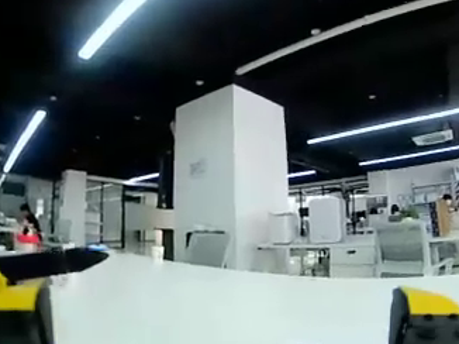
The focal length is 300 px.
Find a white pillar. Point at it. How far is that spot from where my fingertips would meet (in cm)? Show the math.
Where the fingertips would meet: pixel (245, 285), depth ≈ 12.8 cm
White pillar: pixel (230, 161), depth ≈ 331.3 cm
Ahead = object depth − fingertip depth = 331.3 − 12.8 = 318.5 cm
Right of the fingertips ≈ 9.1 cm
Down from the fingertips ≈ -8.5 cm
Straight-line distance = √(ahead² + right² + down²) = √(318.5² + 9.1² + (-8.5)²) = 318.7 cm
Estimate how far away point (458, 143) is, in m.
5.157
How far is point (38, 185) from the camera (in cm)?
569.9
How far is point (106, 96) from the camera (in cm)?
395.8
